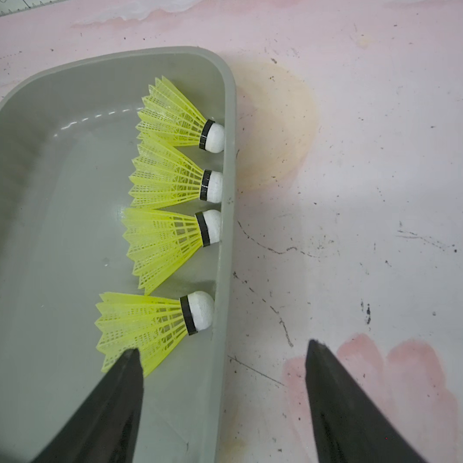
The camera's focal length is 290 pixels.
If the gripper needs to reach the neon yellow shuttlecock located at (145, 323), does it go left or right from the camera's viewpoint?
left
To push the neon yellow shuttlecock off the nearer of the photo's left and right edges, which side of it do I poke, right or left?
right
